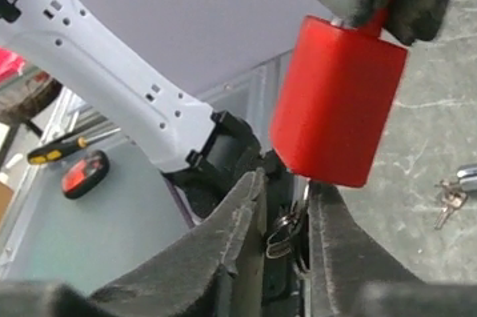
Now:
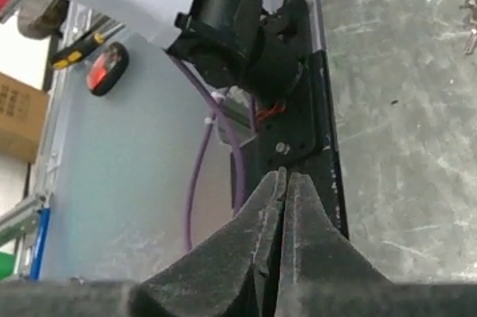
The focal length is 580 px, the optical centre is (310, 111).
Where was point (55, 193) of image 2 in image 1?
hidden
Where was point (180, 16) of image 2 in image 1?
[192, 153]
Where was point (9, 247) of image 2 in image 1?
out of view
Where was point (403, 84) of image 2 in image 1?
hidden
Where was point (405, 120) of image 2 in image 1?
hidden
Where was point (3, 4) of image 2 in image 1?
out of view
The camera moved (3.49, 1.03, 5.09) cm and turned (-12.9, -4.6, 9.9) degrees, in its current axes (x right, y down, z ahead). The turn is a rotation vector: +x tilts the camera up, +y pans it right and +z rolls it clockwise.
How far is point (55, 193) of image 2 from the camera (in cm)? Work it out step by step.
Same point in image 1: hidden, so can't triangulate
Depth by eye ≈ 85.1 cm
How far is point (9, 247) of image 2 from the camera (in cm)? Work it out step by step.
Same point in image 1: out of view, so can't triangulate
Depth by eye ≈ 87.9 cm
